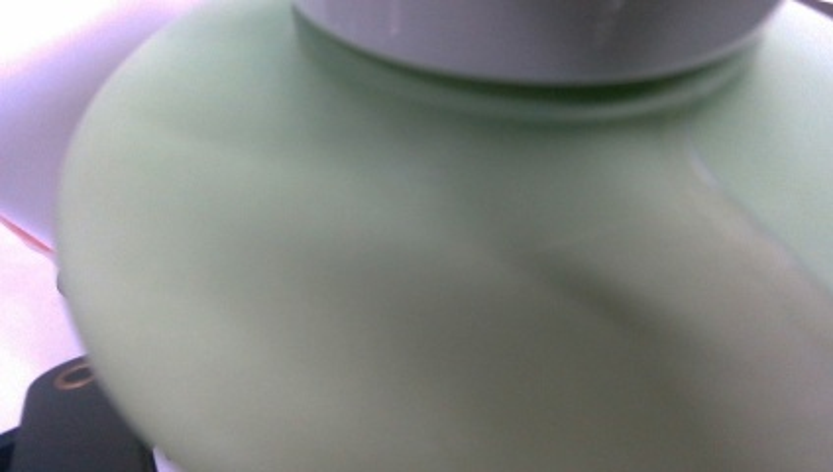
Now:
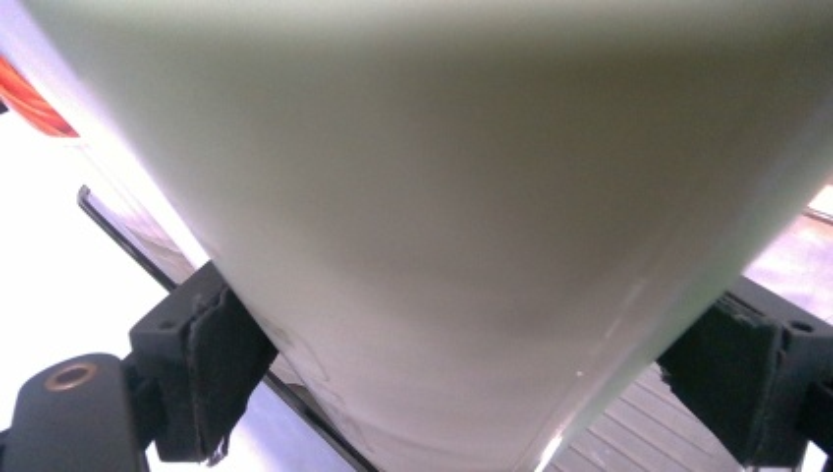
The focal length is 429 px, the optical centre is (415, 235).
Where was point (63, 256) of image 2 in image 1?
[23, 318]
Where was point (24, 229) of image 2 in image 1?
out of view
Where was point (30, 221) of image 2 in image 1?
out of view
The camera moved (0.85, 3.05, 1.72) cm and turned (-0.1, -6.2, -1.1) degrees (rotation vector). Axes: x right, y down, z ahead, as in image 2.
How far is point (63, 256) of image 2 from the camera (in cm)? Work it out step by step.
Match in image 1: (23, 318)
Lens distortion: small
With the camera's turn undone = (23, 318) rotated by (0.1, 6.2, 1.1) degrees = (100, 304)
Disparity in y = 304 - 256 = 48 px
Pixels from centre = 304 - 235 = 69 px
Depth = (focal length × move down - pixels from centre × move ahead) / disparity = (429 × 3.05 - 69 × 1.72) / 48 = (1308.45 - 118.68) / 48 = 1189.77 / 48 = 24.8 cm
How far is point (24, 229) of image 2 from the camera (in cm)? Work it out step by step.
Match in image 1: out of view, so can't triangulate
Depth by eye ≈ 26.4 cm
